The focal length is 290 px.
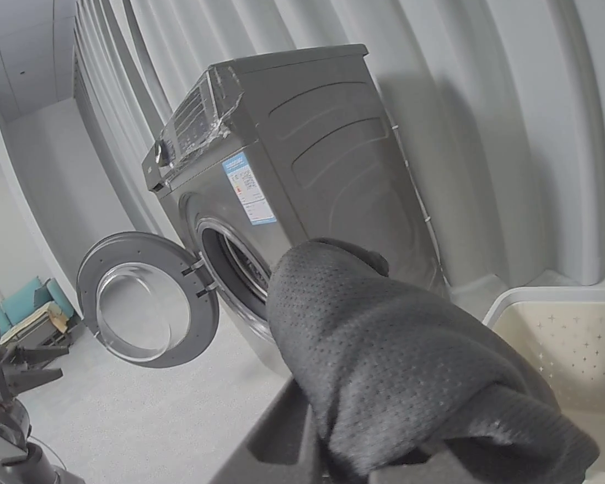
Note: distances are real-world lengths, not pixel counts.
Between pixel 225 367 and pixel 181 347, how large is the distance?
14.81 inches

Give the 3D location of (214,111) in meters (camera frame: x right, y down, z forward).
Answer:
(-0.123, -0.175, 0.360)

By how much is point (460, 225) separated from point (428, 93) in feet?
1.394

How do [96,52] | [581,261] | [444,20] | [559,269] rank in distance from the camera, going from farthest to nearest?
[96,52] → [559,269] → [581,261] → [444,20]

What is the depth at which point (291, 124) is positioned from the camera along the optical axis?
0.423 metres

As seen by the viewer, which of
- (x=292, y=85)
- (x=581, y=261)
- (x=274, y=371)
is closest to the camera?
(x=292, y=85)

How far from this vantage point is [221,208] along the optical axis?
1.757 feet

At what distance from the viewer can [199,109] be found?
393mm

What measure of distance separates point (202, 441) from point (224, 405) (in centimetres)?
15.8

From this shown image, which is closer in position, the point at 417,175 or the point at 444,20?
the point at 444,20

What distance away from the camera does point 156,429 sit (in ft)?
3.233

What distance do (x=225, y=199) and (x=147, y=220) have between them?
8.956 ft

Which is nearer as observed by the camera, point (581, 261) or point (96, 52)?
point (581, 261)

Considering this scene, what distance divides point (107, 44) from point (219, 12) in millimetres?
1233

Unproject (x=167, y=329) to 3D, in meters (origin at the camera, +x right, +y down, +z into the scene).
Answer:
(-0.379, 0.250, 0.772)

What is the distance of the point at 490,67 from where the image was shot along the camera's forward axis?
0.531m

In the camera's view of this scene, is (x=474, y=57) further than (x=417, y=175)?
No

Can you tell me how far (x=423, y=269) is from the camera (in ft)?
2.180

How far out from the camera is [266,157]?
397 millimetres

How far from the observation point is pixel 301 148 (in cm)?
43.5

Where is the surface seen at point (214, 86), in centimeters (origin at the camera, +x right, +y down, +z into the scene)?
(-12.4, -20.7, 35.0)

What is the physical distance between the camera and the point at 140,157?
1.997 m

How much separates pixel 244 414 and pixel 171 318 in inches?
16.42
